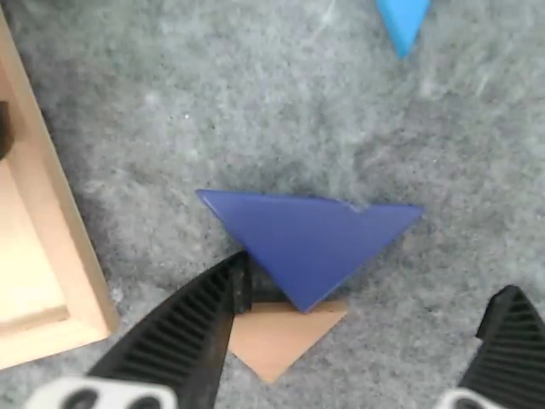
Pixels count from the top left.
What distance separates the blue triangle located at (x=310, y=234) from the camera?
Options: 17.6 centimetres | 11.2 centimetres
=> 11.2 centimetres
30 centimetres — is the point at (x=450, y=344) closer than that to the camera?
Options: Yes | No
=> Yes
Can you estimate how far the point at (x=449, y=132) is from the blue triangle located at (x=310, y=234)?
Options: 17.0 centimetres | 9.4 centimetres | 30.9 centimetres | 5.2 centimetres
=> 5.2 centimetres
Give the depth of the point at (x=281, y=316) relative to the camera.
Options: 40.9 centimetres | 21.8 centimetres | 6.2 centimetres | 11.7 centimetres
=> 11.7 centimetres
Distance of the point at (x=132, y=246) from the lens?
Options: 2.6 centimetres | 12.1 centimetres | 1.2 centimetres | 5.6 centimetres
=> 12.1 centimetres
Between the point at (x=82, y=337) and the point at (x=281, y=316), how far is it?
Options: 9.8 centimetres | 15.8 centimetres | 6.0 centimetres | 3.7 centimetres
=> 6.0 centimetres
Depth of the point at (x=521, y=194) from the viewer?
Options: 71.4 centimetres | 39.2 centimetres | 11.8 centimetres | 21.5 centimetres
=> 11.8 centimetres
